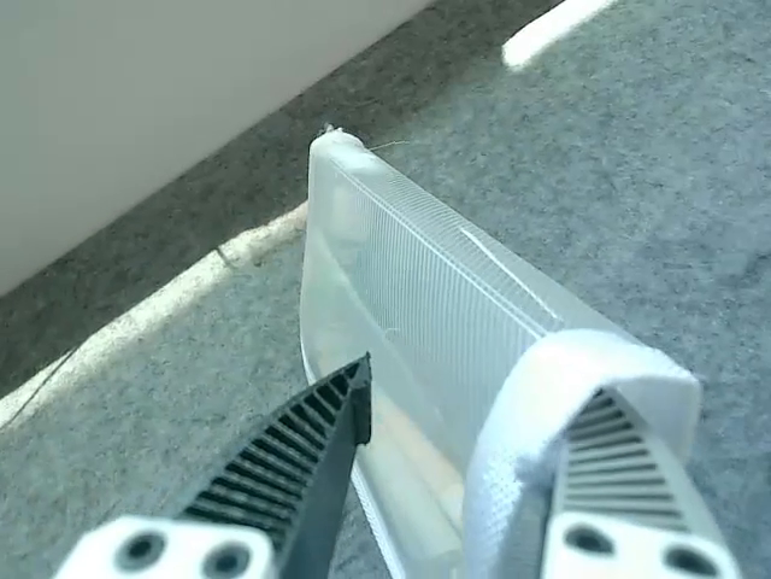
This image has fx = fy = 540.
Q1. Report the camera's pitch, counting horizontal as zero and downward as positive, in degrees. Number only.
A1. 52

